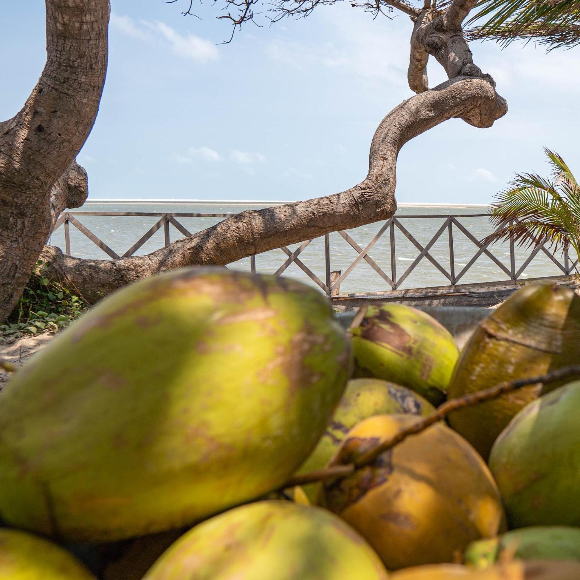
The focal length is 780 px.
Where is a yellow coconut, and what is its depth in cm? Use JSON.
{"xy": [416, 493], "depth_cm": 84.7}
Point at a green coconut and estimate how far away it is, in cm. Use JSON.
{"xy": [359, 410], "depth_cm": 87.9}
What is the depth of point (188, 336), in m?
0.848
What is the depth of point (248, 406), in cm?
84.4
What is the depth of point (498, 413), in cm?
87.8
